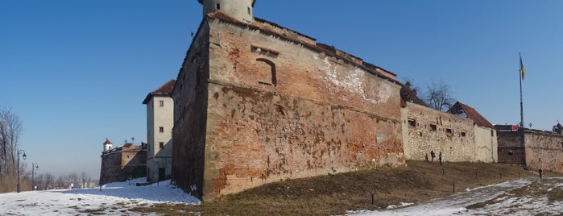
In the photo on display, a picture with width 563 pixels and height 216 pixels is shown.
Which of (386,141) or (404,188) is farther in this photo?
(386,141)

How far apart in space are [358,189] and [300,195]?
10.4 ft

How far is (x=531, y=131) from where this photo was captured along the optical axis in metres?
42.1

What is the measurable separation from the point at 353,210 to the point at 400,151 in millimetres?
12585

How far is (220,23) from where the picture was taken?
15367mm

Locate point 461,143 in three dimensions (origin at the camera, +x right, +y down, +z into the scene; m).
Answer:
(15.58, 3.09, 34.72)

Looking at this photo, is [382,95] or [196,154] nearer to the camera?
[196,154]

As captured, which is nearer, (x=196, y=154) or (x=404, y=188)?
(x=196, y=154)

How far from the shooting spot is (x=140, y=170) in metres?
46.3

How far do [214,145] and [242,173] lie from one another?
152cm

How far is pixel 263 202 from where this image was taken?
44.0 ft

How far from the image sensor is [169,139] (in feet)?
127

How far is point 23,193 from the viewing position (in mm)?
16797

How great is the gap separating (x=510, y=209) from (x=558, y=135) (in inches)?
1581

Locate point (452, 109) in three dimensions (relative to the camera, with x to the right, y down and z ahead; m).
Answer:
(17.94, 0.13, 42.25)

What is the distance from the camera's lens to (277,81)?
16938 mm

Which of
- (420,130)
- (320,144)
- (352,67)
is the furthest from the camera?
(420,130)

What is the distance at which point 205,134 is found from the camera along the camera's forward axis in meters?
14.1

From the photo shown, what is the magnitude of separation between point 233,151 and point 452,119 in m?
25.5

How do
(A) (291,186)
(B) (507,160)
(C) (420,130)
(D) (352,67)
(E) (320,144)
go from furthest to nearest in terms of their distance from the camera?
(B) (507,160) > (C) (420,130) > (D) (352,67) > (E) (320,144) > (A) (291,186)

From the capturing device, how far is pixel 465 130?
117ft

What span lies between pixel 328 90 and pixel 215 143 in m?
7.32

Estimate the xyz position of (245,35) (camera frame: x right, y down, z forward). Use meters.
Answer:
(-1.46, -2.90, 16.17)
